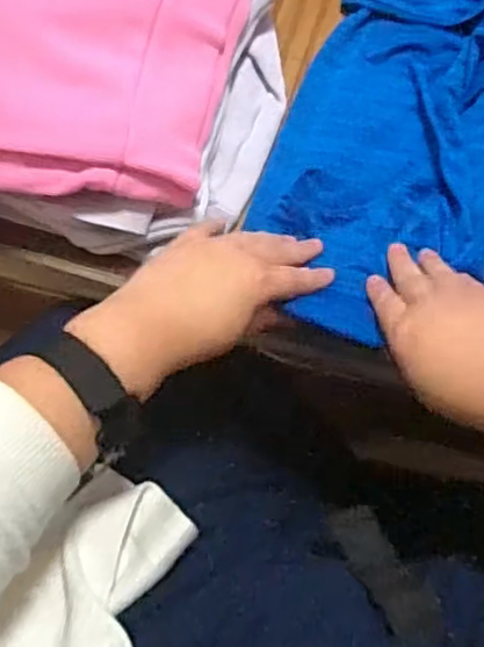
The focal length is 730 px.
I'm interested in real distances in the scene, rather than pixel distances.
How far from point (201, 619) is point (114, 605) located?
0.051 meters

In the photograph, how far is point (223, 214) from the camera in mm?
553

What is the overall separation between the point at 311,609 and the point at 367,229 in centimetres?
25.8

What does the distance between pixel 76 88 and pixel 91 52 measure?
0.096 ft

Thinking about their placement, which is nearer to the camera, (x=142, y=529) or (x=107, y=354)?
(x=107, y=354)

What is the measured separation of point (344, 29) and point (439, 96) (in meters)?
0.112

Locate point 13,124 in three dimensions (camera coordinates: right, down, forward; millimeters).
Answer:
(-156, -137, 486)

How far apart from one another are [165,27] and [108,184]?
13.0cm

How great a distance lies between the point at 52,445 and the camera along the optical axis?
1.253ft

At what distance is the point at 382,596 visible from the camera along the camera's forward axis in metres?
0.410

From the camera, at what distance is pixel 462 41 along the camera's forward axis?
57.0 centimetres

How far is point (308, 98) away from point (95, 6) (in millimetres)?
187

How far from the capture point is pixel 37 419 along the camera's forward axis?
1.247ft

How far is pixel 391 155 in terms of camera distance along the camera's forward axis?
0.562 m

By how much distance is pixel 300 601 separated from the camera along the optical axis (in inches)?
16.94

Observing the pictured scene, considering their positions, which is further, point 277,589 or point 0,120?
point 0,120

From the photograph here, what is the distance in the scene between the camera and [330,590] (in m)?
0.428

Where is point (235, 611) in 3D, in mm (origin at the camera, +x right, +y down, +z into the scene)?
(-4, 155, 432)

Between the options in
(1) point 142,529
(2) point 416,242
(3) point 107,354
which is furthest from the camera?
(2) point 416,242

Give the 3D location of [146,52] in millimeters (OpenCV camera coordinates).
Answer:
(-69, -198, 512)

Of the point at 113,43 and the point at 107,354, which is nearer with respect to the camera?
the point at 107,354

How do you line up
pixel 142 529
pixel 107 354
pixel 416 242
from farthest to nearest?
1. pixel 416 242
2. pixel 142 529
3. pixel 107 354

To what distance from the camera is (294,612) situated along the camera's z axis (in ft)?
1.392
